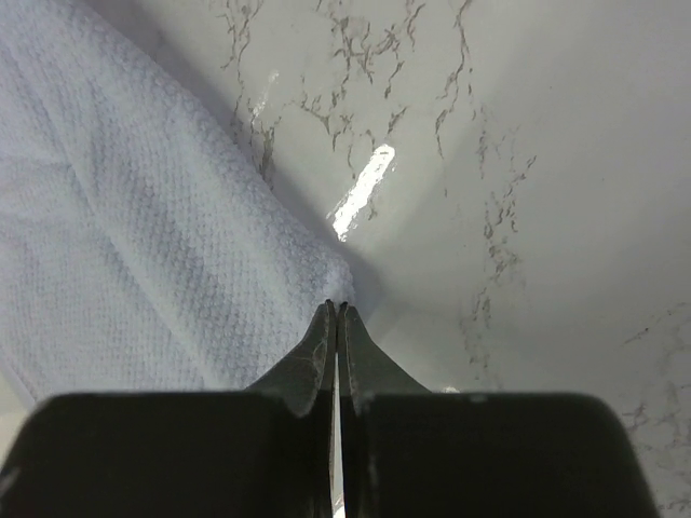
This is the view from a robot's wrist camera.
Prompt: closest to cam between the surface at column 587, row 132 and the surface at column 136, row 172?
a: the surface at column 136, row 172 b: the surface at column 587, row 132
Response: b

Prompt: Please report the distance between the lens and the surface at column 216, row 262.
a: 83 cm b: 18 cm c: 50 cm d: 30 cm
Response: b

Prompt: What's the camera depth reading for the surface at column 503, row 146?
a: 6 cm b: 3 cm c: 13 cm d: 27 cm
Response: c

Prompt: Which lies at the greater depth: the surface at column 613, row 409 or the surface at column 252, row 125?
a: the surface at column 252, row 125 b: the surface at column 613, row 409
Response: a

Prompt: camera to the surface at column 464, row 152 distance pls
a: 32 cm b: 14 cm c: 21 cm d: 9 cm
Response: b

